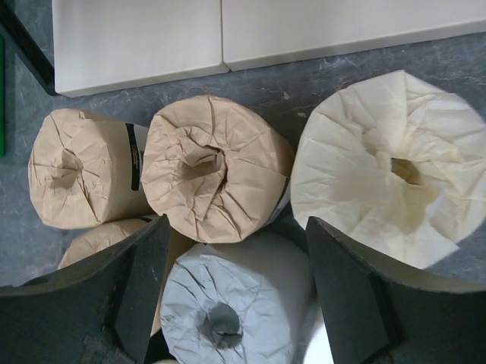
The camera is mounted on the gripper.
A caption banner slides in from one edge of the photo. From which edge, bottom or top, must it come to cover the printed tan roll @ [218, 164] before the white roll @ [237, 299]?
top
Say someone nudges the tan paper-wrapped paper towel roll @ [85, 163] straight away from the middle of the picture. Would it slide right or left?
left
To push the white roll @ [237, 299] toward the tan paper-wrapped paper towel roll @ [85, 163], should I put my hand on the right or left side of the white roll @ [237, 299], as seen from the camera?
right
